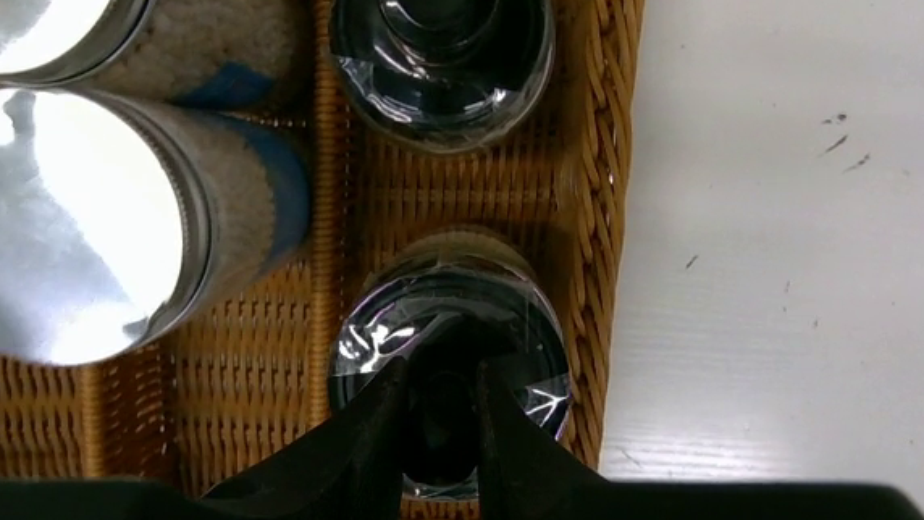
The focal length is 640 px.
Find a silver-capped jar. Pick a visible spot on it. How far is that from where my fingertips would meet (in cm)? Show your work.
Where the fingertips would meet: at (441, 372), depth: about 14.9 cm
Silver-capped jar: at (99, 215), depth: about 12.4 cm
Ahead = object depth - fingertip depth = 12.4 - 14.9 = -2.5 cm
Right of the fingertips: about -6.7 cm
Down from the fingertips: about -3.4 cm
Total distance = sqrt(ahead^2 + right^2 + down^2) = sqrt((-2.5)^2 + (-6.7)^2 + (-3.4)^2) = 7.9 cm
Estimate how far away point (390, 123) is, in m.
0.169
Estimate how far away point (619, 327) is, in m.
0.293
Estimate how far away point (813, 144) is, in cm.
27.8
